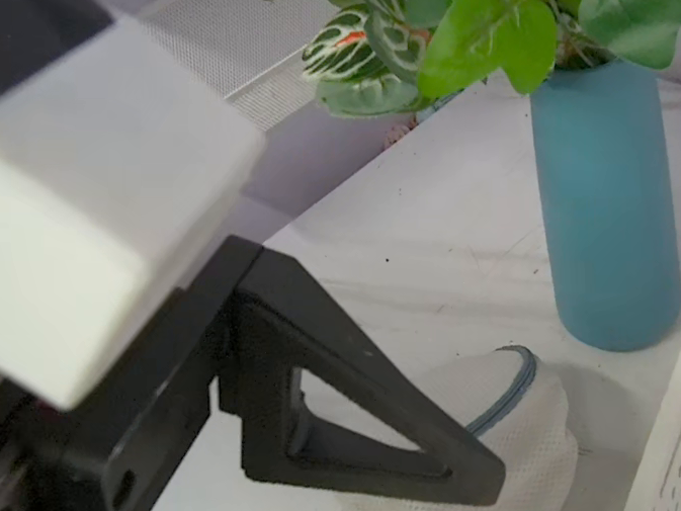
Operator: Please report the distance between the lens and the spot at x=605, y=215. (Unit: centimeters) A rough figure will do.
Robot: Its depth is about 42 centimeters.
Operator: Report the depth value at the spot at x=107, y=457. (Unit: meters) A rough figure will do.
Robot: Roughly 0.13 meters.
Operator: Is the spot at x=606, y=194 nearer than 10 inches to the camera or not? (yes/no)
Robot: No.
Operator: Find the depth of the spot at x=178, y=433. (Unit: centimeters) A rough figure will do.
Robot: Its depth is about 16 centimeters.
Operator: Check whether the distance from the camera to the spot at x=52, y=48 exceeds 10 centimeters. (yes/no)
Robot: No.
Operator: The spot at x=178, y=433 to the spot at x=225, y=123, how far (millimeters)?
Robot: Approximately 87 millimeters.
